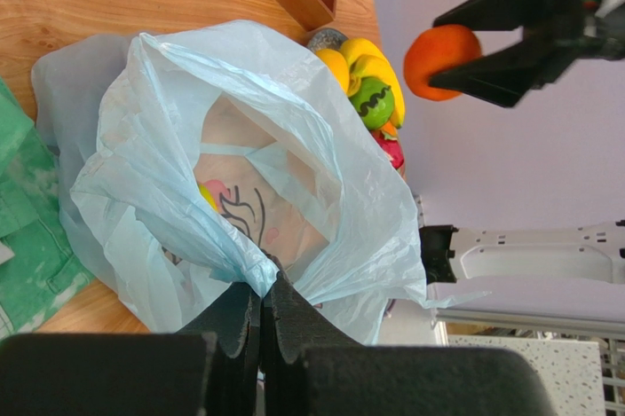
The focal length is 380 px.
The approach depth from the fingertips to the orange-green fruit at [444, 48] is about twenty-six centimetres.
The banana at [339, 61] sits forty-four centimetres from the gripper's fingertips.
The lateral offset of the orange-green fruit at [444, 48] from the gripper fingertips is sixteen centimetres right.
